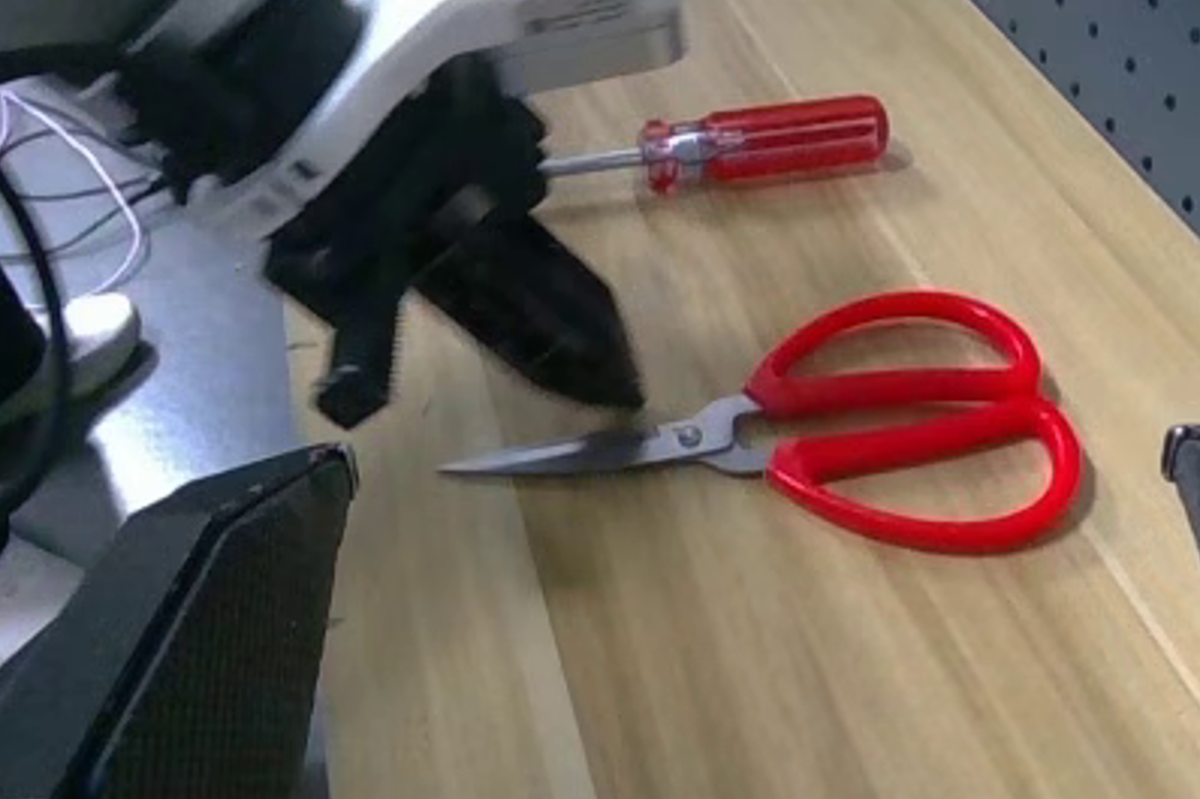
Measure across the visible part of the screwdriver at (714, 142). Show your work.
Actual size ≈ 2.4 cm
Opposite edges: (711, 112), (720, 183)
Size in pixels = √((720 - 711)² + (183 - 112)²) = 72 px
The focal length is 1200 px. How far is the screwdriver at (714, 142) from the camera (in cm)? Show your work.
Depth = focal length × actual size / size in pixels = 1200 × 2.4 / 72 = 40.0 cm
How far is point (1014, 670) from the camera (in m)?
0.274
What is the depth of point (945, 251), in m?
0.382
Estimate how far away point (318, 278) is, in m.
0.262
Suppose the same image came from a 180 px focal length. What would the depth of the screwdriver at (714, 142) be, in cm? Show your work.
Depth = focal length × actual size / size in pixels = 180 × 2.4 / 72 = 6.0 cm
